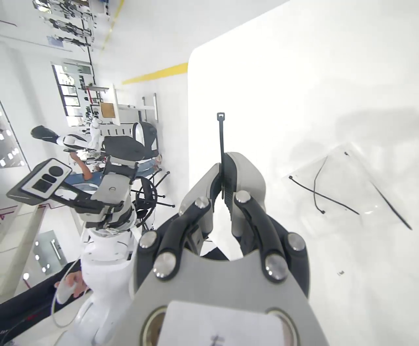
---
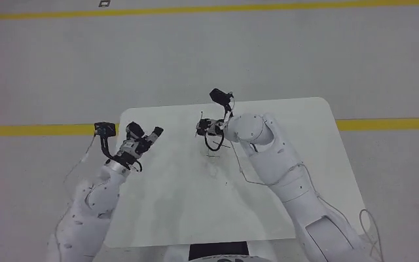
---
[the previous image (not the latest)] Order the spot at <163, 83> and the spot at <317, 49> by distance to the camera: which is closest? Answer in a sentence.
Checking the spot at <163, 83> against the spot at <317, 49>, the one with less depth is the spot at <317, 49>.
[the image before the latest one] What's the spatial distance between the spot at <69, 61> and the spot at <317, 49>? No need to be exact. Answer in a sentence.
Going straight from the spot at <69, 61> to the spot at <317, 49> covers 23 feet.
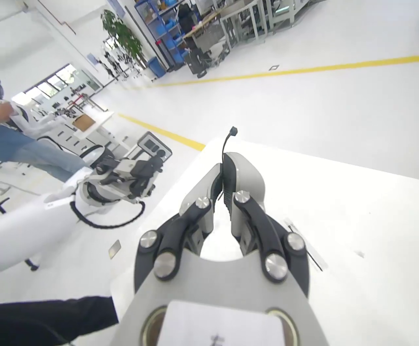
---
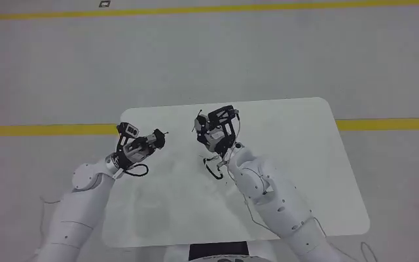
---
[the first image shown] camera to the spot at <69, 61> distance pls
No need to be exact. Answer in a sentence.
The camera is separated from the spot at <69, 61> by 14 feet.
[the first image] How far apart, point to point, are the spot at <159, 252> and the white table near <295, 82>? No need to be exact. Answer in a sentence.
The spot at <159, 252> and the white table near <295, 82> sit about 1 foot from each other.
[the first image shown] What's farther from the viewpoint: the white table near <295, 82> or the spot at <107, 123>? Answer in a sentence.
Given the white table near <295, 82> and the spot at <107, 123>, the farther one from the lens is the spot at <107, 123>.
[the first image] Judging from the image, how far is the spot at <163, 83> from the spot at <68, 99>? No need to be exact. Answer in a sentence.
Measured in 3D, the distance from the spot at <163, 83> to the spot at <68, 99> is 14 feet.
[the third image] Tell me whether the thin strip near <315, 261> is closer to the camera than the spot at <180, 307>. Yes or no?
no
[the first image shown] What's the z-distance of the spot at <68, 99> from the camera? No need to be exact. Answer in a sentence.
The range from the camera to the spot at <68, 99> is 14 feet.
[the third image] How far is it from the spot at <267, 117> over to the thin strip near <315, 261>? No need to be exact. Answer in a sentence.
The spot at <267, 117> and the thin strip near <315, 261> are 5 feet apart.
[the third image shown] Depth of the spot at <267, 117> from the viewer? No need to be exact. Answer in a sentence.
The spot at <267, 117> lies at roughly 5 feet from the camera.
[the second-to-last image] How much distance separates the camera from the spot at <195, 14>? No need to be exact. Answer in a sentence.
The distance from the camera to the spot at <195, 14> is 11 feet.
